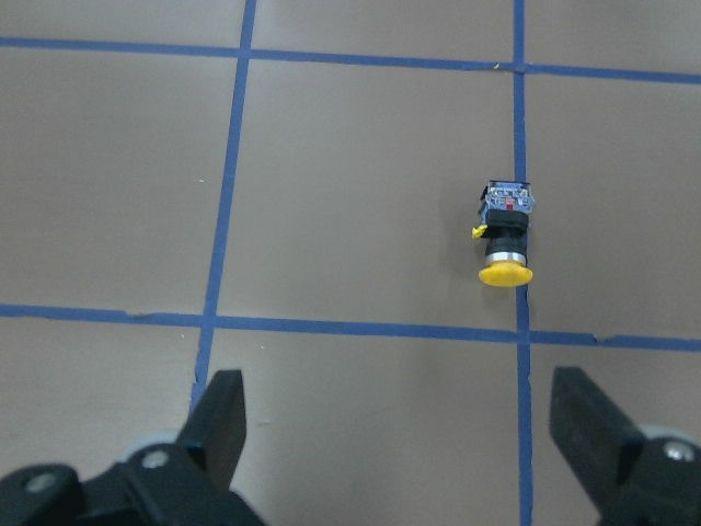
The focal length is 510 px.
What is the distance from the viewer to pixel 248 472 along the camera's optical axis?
1.190ft

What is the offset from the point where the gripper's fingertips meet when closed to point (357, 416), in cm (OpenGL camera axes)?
(-1.3, -7.5, -21.5)

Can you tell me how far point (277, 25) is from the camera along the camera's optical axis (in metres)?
0.46

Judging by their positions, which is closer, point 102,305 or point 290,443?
point 290,443

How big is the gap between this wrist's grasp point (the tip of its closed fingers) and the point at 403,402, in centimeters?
22.8

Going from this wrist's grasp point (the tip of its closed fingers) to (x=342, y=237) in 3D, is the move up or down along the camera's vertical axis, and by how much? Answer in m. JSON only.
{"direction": "up", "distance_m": 0.058}

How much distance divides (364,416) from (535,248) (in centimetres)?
18.8

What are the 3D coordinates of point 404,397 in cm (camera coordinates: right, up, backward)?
(3.3, -10.0, -37.8)

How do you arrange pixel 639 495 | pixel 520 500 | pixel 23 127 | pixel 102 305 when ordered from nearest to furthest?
pixel 639 495
pixel 520 500
pixel 102 305
pixel 23 127

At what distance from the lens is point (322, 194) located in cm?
41.8

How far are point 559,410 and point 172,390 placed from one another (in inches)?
12.21

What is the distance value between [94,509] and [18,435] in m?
0.34

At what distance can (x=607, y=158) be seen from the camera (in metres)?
0.43

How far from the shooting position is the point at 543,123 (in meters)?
0.44

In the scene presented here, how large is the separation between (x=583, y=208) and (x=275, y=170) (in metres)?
0.25

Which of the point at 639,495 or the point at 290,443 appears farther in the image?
the point at 290,443

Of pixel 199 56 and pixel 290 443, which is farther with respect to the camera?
pixel 199 56

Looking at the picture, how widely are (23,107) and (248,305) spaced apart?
0.859 ft

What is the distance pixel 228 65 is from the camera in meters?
0.45

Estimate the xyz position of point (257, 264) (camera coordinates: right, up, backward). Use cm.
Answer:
(-7.9, -0.2, -40.2)

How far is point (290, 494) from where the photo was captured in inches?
14.15

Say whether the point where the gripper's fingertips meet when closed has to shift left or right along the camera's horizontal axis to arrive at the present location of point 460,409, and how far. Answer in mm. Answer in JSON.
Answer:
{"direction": "right", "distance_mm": 63}

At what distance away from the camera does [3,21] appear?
0.46 m

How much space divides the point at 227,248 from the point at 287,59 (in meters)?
0.18

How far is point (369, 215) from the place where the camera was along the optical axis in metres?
0.41

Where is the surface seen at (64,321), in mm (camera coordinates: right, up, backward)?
(-224, -46, -388)

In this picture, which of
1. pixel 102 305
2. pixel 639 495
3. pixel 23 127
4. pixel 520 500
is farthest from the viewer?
pixel 23 127
